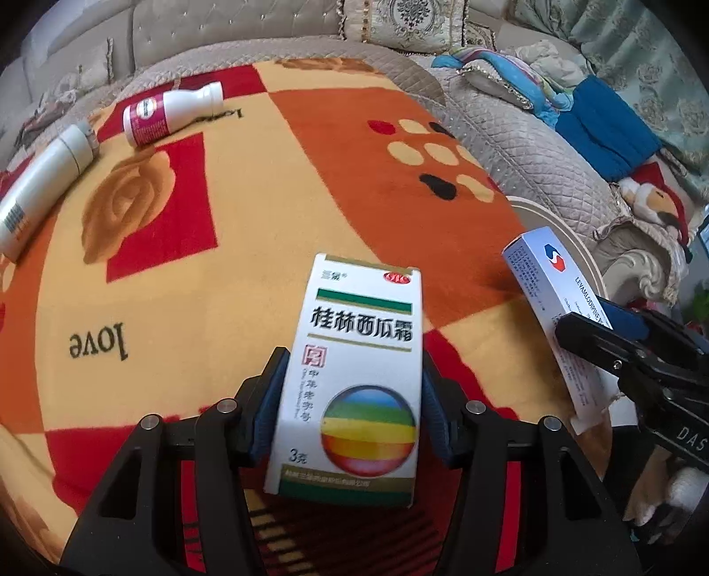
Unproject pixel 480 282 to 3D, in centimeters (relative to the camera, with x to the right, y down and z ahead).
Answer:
(8.3, -0.4, 16.2)

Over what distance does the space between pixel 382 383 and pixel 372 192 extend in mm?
138

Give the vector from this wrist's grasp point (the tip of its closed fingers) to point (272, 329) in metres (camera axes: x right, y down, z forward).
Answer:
(-0.039, -0.015, 0.001)

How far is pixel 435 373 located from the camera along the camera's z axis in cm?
9.7

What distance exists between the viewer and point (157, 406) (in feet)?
0.335

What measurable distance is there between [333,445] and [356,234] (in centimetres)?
12.2

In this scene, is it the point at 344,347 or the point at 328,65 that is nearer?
the point at 344,347

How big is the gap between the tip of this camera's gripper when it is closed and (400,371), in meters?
0.037

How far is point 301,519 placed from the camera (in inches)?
3.51

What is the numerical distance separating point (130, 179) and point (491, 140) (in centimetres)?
99.2

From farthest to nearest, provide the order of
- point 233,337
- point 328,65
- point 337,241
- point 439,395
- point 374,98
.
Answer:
1. point 328,65
2. point 374,98
3. point 337,241
4. point 233,337
5. point 439,395

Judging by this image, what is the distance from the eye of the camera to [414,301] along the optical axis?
0.382 feet

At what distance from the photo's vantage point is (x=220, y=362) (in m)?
0.119

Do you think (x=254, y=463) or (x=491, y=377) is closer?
(x=254, y=463)

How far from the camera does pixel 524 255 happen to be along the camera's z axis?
11.8 cm

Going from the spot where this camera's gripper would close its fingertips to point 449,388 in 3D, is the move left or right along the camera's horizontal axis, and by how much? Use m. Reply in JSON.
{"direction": "right", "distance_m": 0.035}

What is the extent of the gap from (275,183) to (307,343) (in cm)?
13.0

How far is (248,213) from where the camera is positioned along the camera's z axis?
6.47 inches

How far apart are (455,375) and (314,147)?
200 millimetres

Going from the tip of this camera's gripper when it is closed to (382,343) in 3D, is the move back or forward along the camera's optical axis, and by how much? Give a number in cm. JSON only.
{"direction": "back", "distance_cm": 2.7}

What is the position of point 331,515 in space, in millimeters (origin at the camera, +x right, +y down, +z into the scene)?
(-9, 102, 92)

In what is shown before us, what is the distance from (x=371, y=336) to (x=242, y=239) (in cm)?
10.1

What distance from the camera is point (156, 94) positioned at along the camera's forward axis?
0.875ft

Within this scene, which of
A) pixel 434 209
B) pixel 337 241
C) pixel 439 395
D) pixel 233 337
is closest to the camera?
pixel 439 395

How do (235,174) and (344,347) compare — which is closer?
(344,347)

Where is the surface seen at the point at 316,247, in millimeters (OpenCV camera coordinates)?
(-20, -25, 158)

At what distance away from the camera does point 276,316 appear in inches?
5.32
